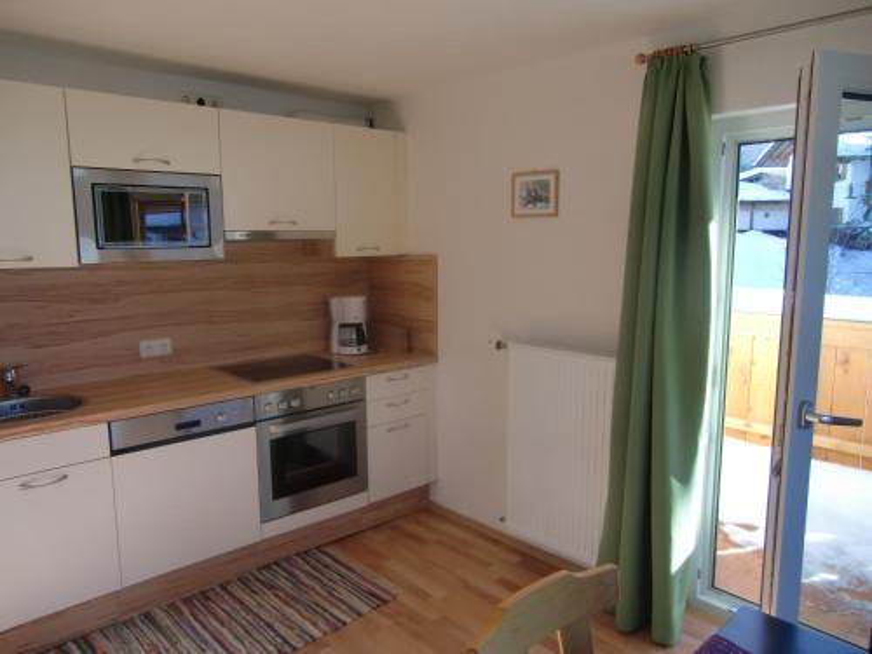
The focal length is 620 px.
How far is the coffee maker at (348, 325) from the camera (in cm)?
353.5
